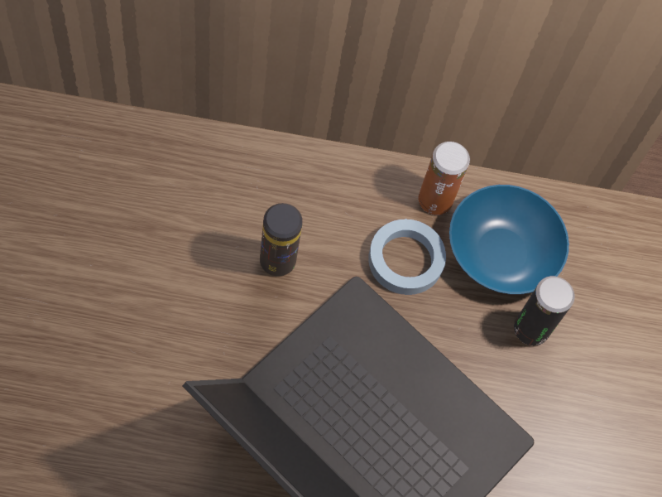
Looking at pixel (438, 82) and pixel (371, 414), the one further back is pixel (438, 82).
The straight-line distance between the can at (544, 311) and the bowl at (508, 238) is 0.20 m.
From the lens, pixel (481, 460) is about 1.58 m away.
From the lens, the can at (544, 311) is about 1.56 m away.
From the lens, the laptop at (365, 410) is about 1.59 m away.
From the lens, the bowl at (508, 238) is about 1.74 m away.
